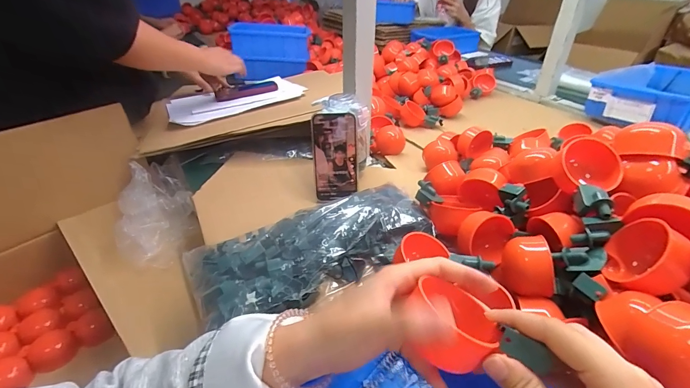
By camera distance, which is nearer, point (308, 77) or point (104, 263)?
point (104, 263)

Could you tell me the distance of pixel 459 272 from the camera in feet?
0.817

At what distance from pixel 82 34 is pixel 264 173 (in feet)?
1.456

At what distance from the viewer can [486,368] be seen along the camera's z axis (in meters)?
0.207

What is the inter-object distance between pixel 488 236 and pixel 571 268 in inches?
3.67

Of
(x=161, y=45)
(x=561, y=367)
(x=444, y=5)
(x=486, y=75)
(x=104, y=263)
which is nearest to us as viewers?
(x=561, y=367)

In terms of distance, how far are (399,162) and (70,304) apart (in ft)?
2.282

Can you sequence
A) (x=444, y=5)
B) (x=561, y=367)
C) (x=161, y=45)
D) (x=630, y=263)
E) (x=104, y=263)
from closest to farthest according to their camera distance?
(x=561, y=367) → (x=630, y=263) → (x=104, y=263) → (x=161, y=45) → (x=444, y=5)

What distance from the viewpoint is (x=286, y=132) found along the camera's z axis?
75.1 cm

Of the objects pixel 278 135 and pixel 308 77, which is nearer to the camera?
pixel 278 135

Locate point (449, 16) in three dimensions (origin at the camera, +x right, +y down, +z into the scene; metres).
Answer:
(0.501, -0.848, 1.630)

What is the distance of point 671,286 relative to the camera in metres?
0.274

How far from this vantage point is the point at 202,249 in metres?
0.455

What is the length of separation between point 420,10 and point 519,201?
1656mm

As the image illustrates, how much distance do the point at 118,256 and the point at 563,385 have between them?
2.062ft

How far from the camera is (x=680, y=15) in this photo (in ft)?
6.035

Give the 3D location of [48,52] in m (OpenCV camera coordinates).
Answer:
(-0.657, -0.313, 0.755)

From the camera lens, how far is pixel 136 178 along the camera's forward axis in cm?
59.9

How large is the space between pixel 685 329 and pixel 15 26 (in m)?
1.100

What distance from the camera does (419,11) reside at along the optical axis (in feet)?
5.724

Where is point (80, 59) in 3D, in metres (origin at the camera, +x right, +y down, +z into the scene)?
(-0.582, -0.297, 0.750)

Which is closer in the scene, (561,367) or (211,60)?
(561,367)

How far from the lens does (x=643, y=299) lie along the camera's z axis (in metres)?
0.272
